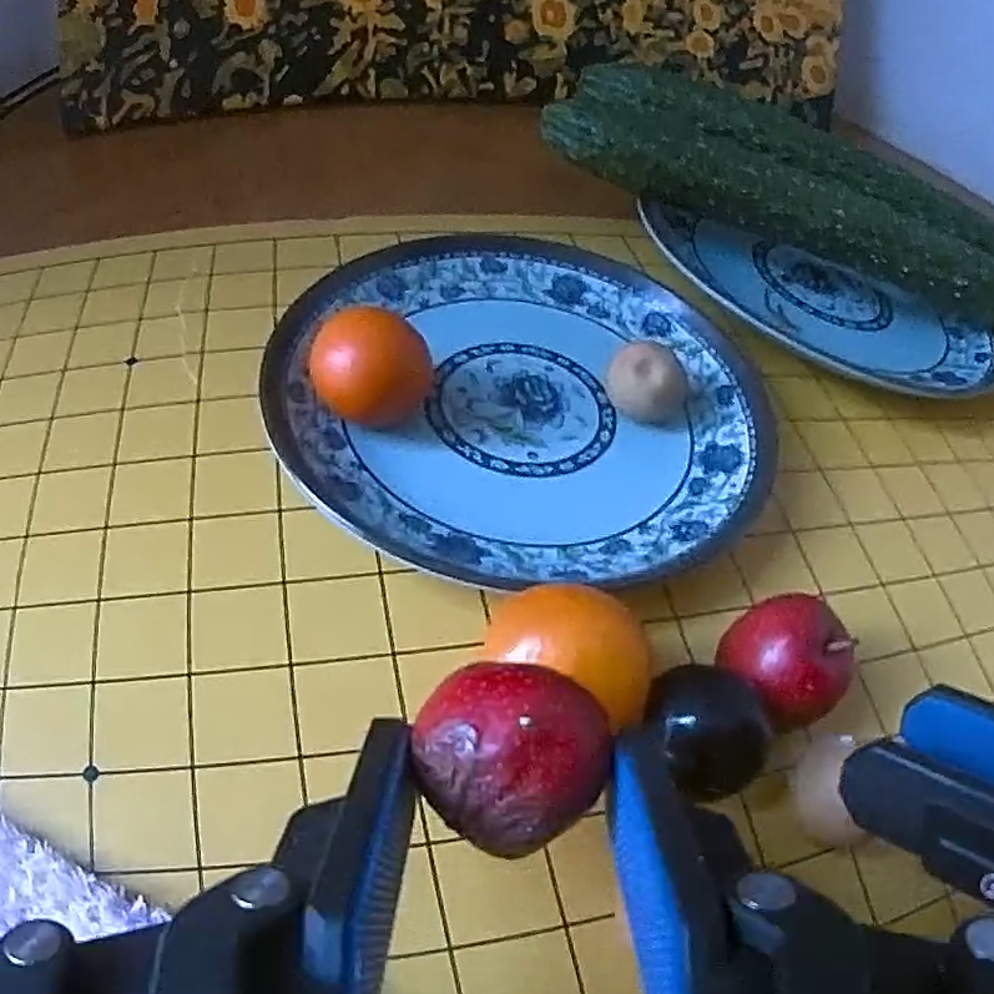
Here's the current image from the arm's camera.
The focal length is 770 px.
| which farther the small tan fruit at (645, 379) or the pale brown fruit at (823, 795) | small tan fruit |
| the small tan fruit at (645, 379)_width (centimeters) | 2.6 |
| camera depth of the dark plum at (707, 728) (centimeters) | 14.4 |
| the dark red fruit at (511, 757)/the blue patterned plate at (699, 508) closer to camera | dark red fruit |
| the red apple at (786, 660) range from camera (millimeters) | 154 |
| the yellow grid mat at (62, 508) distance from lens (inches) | 7.1 |
